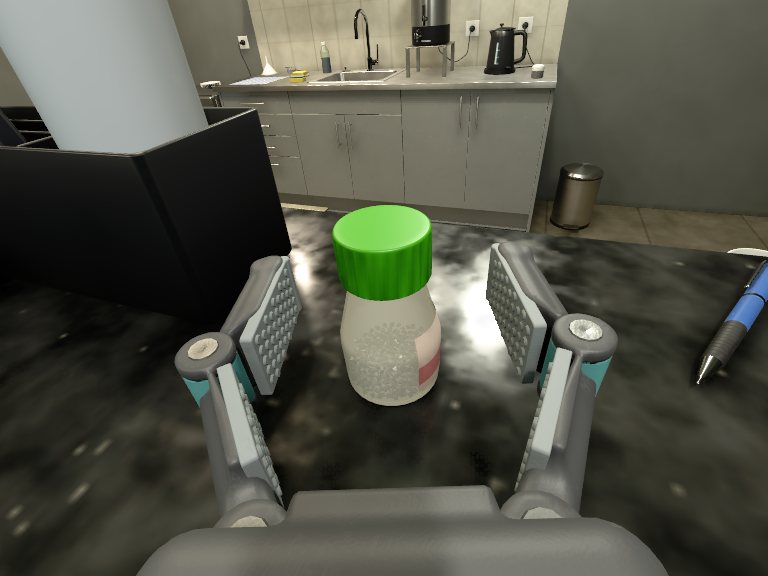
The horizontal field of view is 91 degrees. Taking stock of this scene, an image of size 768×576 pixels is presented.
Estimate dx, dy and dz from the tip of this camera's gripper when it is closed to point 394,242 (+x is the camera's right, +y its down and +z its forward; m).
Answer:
(0.001, -0.017, -0.003)

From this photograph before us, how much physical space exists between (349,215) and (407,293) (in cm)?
4.0

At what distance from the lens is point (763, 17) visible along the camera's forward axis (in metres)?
1.962

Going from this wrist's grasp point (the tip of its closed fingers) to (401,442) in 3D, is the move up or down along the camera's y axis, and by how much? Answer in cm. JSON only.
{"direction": "down", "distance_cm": 6.6}

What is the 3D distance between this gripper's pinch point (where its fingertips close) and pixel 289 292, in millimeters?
37

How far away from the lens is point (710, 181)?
245.6 cm

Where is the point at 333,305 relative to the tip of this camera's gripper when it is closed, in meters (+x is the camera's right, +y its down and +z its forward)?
(-0.035, 0.010, 0.105)

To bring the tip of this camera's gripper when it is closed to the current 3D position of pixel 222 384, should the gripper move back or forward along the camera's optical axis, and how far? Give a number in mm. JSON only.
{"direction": "back", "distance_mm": 46}

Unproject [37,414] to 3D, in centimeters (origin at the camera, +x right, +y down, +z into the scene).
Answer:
(-17.3, 6.3, 18.8)

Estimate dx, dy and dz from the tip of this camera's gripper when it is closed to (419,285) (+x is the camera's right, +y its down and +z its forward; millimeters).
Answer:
(11, -2, 8)

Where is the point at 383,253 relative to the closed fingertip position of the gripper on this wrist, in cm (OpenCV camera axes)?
(-0.3, -1.3, -0.6)

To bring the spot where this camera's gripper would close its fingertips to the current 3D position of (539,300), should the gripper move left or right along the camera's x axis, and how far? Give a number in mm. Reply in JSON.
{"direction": "right", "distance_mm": 41}

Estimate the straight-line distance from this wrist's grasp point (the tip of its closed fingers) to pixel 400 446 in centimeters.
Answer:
7.2

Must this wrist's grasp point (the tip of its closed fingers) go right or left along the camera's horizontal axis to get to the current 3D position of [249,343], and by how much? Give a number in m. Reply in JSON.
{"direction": "left", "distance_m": 0.039}

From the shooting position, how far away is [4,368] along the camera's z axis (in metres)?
0.216

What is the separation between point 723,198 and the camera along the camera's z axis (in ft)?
8.155

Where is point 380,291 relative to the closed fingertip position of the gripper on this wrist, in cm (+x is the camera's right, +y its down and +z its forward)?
(-0.4, 0.1, 0.3)

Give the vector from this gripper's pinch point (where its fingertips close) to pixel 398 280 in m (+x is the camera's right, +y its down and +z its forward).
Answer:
(0.003, -0.003, 0.002)

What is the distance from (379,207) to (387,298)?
1.61 inches

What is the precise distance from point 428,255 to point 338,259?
3.4cm
